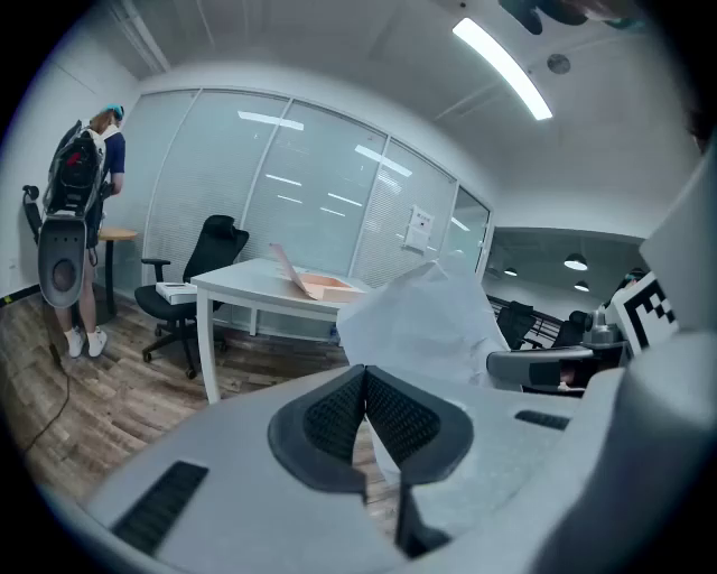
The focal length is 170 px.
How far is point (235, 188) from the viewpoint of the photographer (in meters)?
1.184

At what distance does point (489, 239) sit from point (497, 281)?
1188 millimetres

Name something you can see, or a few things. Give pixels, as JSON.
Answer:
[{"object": "backpack", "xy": [83, 224]}, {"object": "paper", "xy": [431, 325]}]

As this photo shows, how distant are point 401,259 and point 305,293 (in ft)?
4.619

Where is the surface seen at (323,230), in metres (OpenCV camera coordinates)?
(-0.358, -0.520, 1.538)

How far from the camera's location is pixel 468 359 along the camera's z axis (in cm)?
15.5

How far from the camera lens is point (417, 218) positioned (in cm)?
185.2

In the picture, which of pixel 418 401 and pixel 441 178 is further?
pixel 441 178

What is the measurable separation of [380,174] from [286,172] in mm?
943

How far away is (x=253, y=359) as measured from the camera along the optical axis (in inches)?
46.25

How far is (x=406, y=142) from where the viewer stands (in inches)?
61.97

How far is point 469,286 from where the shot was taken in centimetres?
18.6

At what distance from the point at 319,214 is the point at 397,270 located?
102.8 centimetres

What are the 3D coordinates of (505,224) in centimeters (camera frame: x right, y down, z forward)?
(245.1, -102.5, 226.1)

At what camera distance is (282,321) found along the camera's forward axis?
1570 millimetres

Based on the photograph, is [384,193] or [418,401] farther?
[384,193]

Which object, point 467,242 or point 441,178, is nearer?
point 441,178

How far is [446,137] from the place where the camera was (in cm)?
176.9
